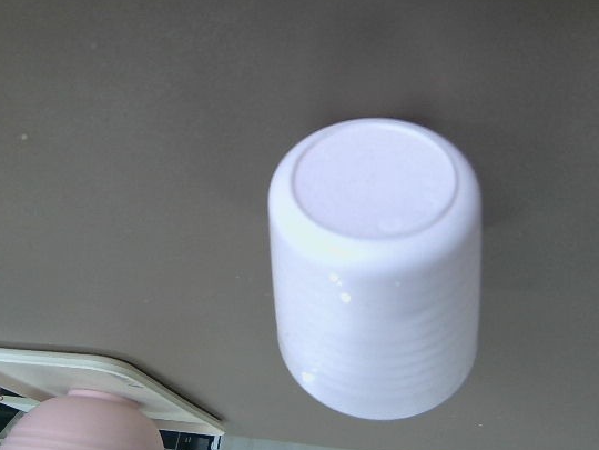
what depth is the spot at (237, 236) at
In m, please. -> 0.290
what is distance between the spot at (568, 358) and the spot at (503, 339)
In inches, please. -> 1.9
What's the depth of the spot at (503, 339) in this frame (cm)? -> 34.3
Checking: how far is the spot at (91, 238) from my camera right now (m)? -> 0.324
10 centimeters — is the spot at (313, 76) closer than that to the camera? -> No
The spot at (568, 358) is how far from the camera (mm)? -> 349
